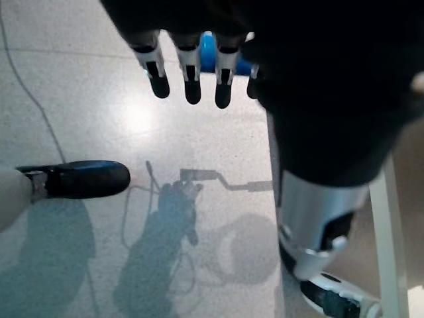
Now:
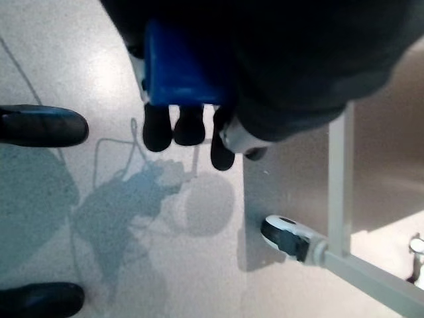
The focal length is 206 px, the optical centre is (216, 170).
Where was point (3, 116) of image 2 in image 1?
[60, 175]
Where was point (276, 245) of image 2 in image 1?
[321, 308]
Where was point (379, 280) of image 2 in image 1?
out of view
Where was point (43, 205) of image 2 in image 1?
[83, 257]
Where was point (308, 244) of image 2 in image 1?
[358, 308]
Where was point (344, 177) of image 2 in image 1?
[395, 231]
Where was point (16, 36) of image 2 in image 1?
[76, 105]
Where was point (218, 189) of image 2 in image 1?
[252, 240]
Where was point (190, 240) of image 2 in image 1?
[223, 298]
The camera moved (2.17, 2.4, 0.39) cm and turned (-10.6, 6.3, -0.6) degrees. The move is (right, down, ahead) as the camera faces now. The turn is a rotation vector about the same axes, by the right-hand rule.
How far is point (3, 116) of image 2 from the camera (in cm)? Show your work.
Same point in image 1: (60, 175)
Lens distortion: small
With the camera's turn undone = (60, 175) rotated by (10.6, -6.3, 0.6) degrees = (18, 133)
Parallax in y = 133 - 116 = 17 px
Pixels from centre = 133 - 170 = -37 px
Depth = (focal length * move down - pixels from centre * move ahead) / parallax = (206 * 2.4 - (-37) * 0.39) / 17 = (494.4 - (-14.43)) / 17 = 508.83 / 17 = 29.9 cm
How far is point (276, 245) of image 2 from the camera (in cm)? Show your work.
Same point in image 1: (321, 308)
Lens distortion: small
With the camera's turn undone = (321, 308) rotated by (10.6, -6.3, 0.6) degrees = (285, 255)
Parallax in y = 255 - 245 = 10 px
Pixels from centre = 255 - 170 = 85 px
Depth = (focal length * move down - pixels from centre * move ahead) / parallax = (206 * 2.4 - 85 * 0.39) / 10 = (494.4 - 33.15) / 10 = 461.25 / 10 = 46.1 cm
